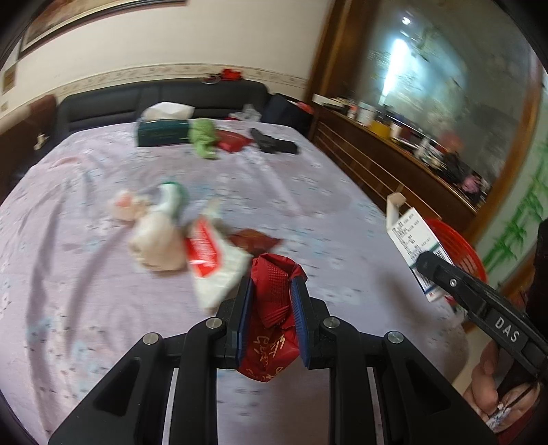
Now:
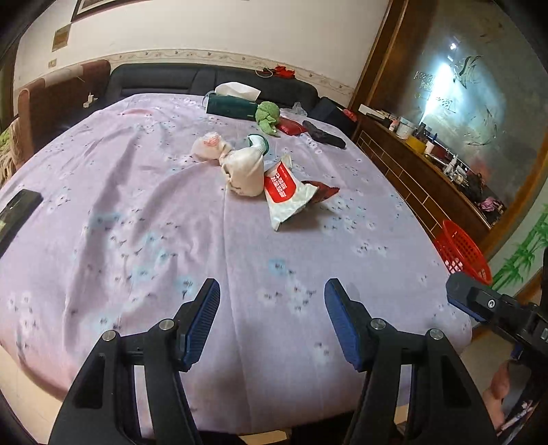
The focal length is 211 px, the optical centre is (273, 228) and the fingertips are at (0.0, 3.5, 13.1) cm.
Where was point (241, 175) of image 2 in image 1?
[151, 252]
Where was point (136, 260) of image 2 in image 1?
[75, 376]
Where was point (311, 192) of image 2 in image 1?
[240, 260]
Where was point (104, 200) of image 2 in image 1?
[33, 304]
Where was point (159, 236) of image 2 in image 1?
[87, 346]
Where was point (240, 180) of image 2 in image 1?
[154, 258]
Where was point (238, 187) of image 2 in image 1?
[155, 265]
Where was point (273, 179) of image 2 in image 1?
[195, 242]
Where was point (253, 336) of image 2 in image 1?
out of view
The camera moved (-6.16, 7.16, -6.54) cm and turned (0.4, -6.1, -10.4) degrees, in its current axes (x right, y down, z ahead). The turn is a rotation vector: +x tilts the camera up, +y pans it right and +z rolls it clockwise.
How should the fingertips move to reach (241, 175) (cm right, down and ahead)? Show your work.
Match in image 1: (151, 252)
Lens distortion: too large to triangulate
Estimated depth ~ 25.5 cm
Right of the camera ~ -3.9 cm
Down from the camera ~ -6.6 cm
From the fingertips = (right, down, depth) - fingertips = (-3.9, -6.6, 25.5) - (0.0, 3.5, 13.1) = (-3.9, -10.1, 12.4) cm
Would the fingertips close on that exact spot? no
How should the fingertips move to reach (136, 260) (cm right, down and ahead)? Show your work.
Match in image 1: (75, 376)
Lens distortion: too large to triangulate
Estimated depth ~ 17.0 cm
Right of the camera ~ -13.1 cm
Down from the camera ~ 3.1 cm
From the fingertips = (right, down, depth) - fingertips = (-13.1, 3.1, 17.0) - (0.0, 3.5, 13.1) = (-13.1, -0.4, 3.9) cm
Would the fingertips close on that exact spot? no
